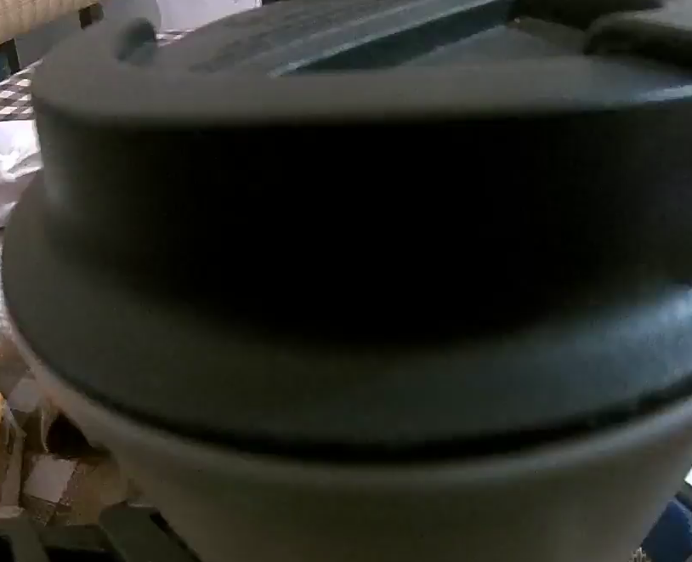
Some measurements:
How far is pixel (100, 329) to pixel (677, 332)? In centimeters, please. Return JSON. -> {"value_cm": 4.2}
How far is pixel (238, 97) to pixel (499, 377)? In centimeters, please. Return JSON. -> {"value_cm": 2.4}
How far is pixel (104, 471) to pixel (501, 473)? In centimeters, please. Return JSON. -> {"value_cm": 16.1}
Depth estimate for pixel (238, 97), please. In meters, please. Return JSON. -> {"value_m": 0.037}
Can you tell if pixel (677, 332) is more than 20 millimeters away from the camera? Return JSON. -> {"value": true}
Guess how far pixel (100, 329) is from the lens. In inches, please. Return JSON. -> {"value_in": 1.8}
